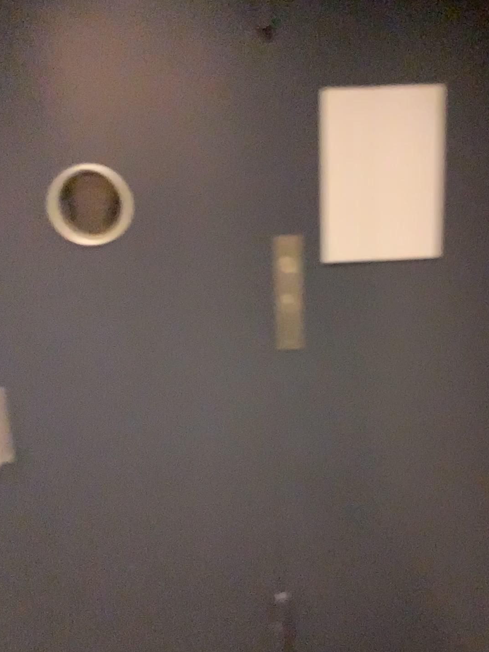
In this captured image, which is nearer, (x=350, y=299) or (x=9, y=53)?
(x=9, y=53)

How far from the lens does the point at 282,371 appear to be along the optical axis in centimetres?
195

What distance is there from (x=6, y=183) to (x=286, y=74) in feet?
2.40

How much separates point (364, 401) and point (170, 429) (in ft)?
1.74

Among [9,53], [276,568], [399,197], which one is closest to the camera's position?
[9,53]

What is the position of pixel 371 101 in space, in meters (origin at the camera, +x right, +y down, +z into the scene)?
(0.32, -0.56, 1.85)

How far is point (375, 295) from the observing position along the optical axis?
1.97m

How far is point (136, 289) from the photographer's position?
1.88 metres

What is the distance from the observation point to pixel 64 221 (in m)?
1.84

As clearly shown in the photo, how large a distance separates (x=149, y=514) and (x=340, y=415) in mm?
588

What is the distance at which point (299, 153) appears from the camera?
187 cm

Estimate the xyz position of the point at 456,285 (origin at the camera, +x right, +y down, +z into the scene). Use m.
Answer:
(0.55, -0.10, 1.91)

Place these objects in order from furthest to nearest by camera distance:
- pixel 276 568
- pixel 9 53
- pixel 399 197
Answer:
1. pixel 276 568
2. pixel 399 197
3. pixel 9 53

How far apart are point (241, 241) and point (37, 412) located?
2.27 ft

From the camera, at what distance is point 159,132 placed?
181 cm

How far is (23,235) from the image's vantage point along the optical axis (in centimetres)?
184

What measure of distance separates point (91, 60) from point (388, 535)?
1478 millimetres

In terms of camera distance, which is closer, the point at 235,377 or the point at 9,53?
the point at 9,53

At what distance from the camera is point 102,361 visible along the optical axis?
6.26 feet

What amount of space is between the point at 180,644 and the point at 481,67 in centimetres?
175

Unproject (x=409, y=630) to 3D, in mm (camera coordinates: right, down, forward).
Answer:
(494, 914, 2166)

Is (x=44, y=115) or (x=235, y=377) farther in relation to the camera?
(x=235, y=377)

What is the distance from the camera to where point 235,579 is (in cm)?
207
